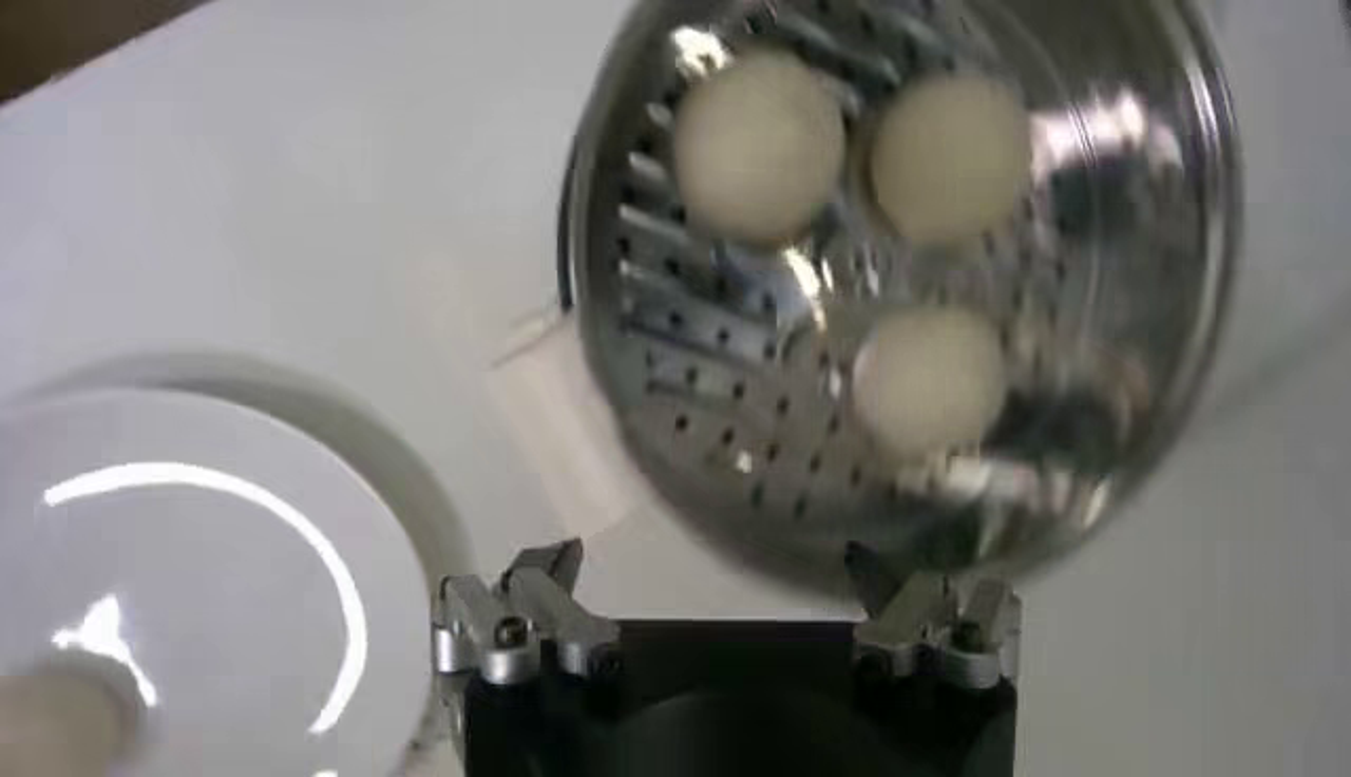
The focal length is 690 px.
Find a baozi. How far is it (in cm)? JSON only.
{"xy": [927, 378], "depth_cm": 32.1}
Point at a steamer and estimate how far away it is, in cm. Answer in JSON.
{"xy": [697, 317], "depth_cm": 32.9}
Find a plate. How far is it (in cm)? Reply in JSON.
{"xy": [210, 613], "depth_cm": 43.2}
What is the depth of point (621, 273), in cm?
31.8
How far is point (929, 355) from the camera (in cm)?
32.1
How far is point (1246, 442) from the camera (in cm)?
61.1
